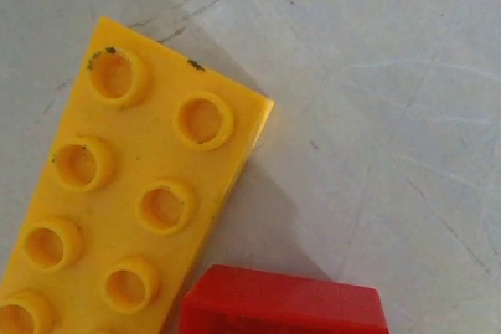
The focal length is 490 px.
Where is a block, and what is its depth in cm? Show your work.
Location: (156, 137)
Edge pixels: (42, 173), (199, 250)
Apparent size = √((199 − 42)² + (250 − 173)²) = 175 px
Real size ≈ 3.1 cm
Distance = focal length × real size / apparent size = 490 × 3.1 / 175 = 8.7 cm
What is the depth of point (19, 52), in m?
0.092
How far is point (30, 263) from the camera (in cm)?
8.5
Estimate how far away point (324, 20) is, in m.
0.085
